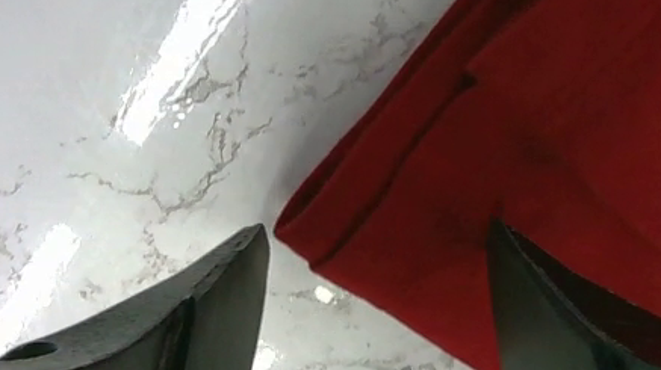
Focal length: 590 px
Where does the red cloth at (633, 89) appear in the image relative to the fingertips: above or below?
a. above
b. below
a
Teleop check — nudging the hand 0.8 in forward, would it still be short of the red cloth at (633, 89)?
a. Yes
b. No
b
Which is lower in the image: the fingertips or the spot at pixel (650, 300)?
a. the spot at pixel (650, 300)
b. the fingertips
a
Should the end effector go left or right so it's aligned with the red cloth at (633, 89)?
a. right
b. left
a
